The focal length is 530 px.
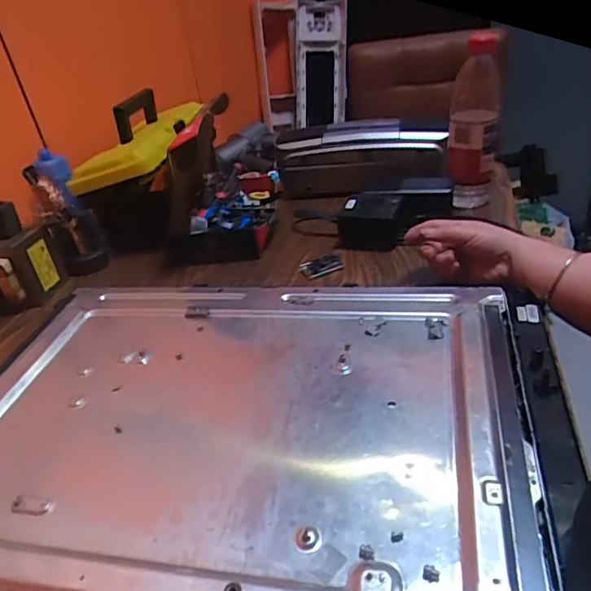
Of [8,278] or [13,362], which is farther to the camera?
[8,278]

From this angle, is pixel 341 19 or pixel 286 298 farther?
pixel 341 19

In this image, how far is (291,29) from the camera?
127.1cm

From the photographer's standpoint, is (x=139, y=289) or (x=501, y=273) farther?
(x=139, y=289)

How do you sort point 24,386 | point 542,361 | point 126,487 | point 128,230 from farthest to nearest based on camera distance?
1. point 128,230
2. point 24,386
3. point 542,361
4. point 126,487

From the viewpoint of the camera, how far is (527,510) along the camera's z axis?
1.179 ft

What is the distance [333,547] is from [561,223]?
4.926ft

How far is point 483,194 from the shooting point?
2.420 ft

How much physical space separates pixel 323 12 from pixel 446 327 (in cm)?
107.3

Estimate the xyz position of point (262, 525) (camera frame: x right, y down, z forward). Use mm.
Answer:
(-24, 164, 377)

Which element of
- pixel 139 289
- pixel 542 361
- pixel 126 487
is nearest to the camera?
pixel 126 487

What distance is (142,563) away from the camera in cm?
36.3

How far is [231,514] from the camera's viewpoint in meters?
0.389

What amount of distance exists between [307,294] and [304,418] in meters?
0.187

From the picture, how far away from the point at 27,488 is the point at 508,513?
0.367 metres

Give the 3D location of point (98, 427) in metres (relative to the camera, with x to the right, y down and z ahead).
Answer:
(-0.181, 0.122, 0.486)

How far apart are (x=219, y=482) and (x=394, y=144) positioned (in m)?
0.556

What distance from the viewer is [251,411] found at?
0.470 metres

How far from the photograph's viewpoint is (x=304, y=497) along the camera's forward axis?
0.393 m

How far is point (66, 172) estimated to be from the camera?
76.1 cm

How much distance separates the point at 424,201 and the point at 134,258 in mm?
414

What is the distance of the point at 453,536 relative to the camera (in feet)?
1.145

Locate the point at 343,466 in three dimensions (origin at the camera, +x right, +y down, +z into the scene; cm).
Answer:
(3.8, 13.3, 41.3)
